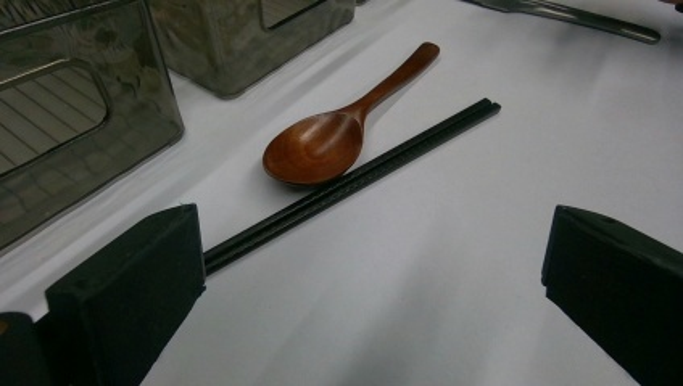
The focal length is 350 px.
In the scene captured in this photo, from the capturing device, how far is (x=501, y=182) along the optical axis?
19.9 centimetres

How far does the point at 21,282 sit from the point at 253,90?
0.155 metres

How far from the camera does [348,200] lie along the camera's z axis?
0.596ft

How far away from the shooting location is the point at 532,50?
0.984 ft

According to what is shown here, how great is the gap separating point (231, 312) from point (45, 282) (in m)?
0.078

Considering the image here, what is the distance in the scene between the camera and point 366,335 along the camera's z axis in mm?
140

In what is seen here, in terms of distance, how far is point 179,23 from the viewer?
191mm

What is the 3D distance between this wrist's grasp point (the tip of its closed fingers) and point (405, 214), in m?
0.070

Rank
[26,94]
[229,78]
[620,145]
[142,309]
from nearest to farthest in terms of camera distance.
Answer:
[142,309], [26,94], [229,78], [620,145]

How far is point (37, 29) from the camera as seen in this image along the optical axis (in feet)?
0.384

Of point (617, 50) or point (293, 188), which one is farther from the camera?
point (617, 50)

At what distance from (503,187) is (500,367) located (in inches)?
3.86

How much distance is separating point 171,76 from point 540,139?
0.245 meters

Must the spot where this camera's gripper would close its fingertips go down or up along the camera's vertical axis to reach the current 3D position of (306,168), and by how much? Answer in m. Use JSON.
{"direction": "up", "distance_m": 0.020}

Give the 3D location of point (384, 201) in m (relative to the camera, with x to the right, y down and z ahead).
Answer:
(0.022, 0.004, 0.183)

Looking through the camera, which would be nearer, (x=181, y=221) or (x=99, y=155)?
(x=181, y=221)

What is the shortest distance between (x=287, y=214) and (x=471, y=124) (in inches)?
5.30

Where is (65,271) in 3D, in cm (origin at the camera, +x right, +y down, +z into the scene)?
(-11.6, 3.3, 14.6)

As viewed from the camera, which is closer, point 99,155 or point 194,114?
point 99,155

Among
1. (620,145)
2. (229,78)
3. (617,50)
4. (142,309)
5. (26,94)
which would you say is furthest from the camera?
(617,50)

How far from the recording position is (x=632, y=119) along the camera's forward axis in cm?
24.8

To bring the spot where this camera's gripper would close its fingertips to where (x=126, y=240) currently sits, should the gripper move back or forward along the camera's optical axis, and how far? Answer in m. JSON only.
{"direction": "back", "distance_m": 0.046}

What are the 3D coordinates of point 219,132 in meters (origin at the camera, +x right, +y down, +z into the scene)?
(-0.071, -0.036, 0.204)

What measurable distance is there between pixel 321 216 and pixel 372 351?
67 millimetres

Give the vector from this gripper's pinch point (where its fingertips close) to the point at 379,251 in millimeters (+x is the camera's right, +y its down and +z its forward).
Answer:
(8, 20, 51)

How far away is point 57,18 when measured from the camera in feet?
0.391

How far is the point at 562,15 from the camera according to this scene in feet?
1.089
